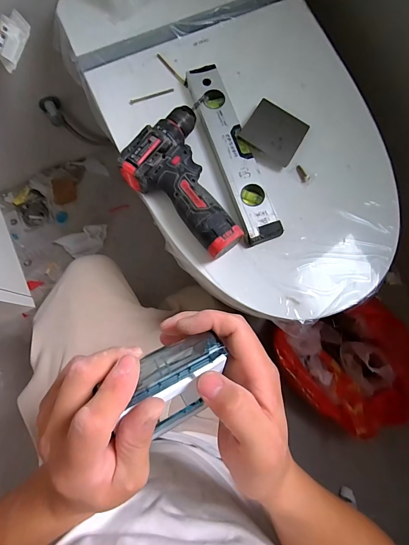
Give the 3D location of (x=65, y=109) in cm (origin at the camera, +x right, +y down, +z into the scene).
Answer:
(-34.9, -41.0, 79.0)

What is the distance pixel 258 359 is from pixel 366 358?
0.585 metres

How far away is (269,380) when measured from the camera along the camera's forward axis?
22.8 centimetres

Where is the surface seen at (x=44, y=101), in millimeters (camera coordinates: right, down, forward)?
(-370, -396, 727)

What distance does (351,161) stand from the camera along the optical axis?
0.479 meters

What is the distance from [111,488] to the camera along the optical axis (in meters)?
0.206

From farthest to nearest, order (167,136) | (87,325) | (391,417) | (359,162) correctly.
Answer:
(391,417)
(87,325)
(359,162)
(167,136)

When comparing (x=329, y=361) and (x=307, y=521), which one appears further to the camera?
(x=329, y=361)

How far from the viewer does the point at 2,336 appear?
2.809 feet

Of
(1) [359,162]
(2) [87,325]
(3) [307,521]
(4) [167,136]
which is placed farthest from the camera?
(2) [87,325]

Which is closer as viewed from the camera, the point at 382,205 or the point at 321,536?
the point at 321,536

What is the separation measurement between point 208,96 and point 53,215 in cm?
64.1

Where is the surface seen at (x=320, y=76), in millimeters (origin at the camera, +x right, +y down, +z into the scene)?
(187, -316, 508)

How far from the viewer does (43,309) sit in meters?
0.583

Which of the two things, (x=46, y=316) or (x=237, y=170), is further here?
(x=46, y=316)

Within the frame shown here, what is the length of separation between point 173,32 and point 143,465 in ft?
2.018

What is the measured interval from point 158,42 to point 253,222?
1.143ft

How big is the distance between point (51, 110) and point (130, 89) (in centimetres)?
34.7

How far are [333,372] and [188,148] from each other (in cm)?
61.2

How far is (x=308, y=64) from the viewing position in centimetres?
51.5

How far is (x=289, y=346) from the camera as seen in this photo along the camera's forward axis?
0.742m

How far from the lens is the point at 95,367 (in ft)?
0.690

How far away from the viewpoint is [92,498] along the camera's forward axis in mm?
201
